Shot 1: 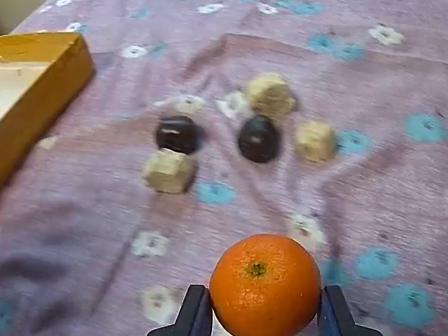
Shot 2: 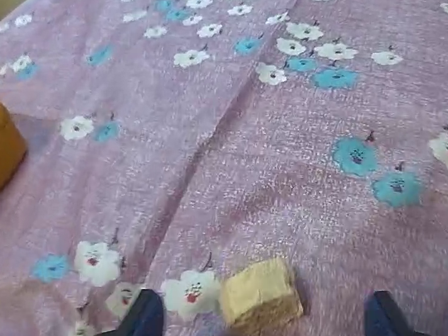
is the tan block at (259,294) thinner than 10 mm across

No

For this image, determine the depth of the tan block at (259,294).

123 mm

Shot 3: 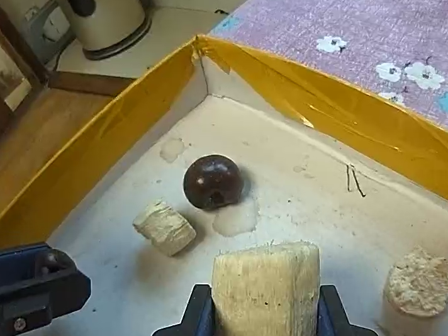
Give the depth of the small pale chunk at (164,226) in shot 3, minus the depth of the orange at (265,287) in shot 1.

55 mm

